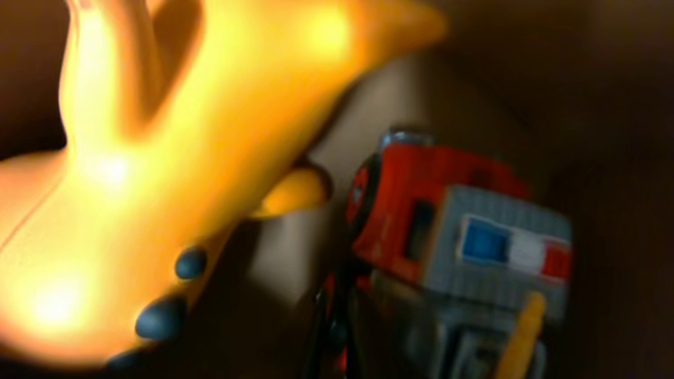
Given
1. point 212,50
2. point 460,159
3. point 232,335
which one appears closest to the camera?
point 212,50

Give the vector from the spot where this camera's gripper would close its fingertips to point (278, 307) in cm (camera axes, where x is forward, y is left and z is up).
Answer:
(5.0, 2.3, -1.6)

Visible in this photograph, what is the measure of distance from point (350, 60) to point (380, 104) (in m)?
0.075

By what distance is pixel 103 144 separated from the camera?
0.233 ft

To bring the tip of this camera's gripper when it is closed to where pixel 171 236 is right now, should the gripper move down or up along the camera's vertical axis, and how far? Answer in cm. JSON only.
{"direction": "up", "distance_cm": 2.3}

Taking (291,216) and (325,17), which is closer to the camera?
(325,17)

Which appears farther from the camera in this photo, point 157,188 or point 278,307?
point 278,307

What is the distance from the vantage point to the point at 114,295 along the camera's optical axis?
0.264 feet

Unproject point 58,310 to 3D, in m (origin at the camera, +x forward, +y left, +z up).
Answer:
(0.078, 0.064, -0.028)

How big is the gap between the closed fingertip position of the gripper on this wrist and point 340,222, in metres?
0.058

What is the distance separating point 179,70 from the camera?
0.072m

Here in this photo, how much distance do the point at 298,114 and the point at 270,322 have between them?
9.8 centimetres

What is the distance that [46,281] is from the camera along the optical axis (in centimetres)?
7.7

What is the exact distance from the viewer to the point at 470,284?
7.7 cm

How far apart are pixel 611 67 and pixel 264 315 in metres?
0.156

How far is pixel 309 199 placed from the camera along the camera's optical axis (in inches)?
5.18

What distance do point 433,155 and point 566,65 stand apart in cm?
6.6

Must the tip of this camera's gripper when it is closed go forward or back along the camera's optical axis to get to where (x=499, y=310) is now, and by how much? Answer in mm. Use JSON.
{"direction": "back", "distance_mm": 18}

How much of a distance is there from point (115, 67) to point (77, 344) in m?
0.066

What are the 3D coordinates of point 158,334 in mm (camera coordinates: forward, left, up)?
(85, 44, -37)

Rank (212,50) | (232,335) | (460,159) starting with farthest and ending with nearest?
(232,335), (460,159), (212,50)

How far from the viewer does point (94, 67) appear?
0.063 metres

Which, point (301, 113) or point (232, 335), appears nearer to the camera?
point (301, 113)

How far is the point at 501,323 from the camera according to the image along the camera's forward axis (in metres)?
0.075

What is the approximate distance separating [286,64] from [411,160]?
4.8 cm

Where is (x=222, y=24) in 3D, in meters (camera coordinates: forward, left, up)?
(0.072, 0.023, 0.034)

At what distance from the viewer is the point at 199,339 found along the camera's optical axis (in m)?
0.140
